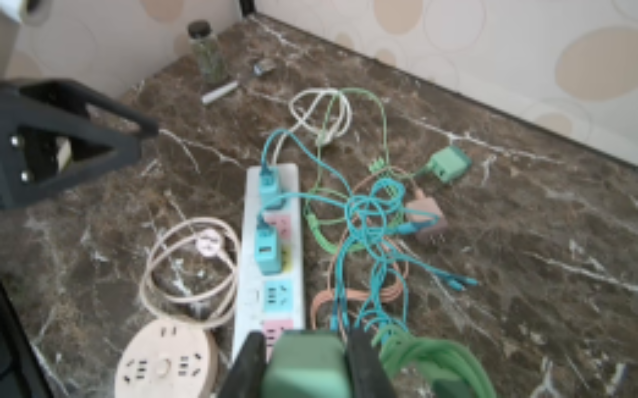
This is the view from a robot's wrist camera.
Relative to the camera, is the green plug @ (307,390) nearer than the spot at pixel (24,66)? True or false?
True
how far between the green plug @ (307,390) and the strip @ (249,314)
272 millimeters
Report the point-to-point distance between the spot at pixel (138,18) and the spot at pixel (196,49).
203 millimeters
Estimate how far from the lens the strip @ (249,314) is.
324 millimeters
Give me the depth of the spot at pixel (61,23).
494 millimeters
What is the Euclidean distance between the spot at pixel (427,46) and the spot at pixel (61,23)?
701 millimeters
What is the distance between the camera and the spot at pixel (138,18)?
590 millimeters
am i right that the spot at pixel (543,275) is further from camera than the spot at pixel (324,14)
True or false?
False
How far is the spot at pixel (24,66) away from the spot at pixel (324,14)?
606 millimeters
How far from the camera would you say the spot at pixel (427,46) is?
554 millimeters
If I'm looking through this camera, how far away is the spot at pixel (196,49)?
525 millimeters
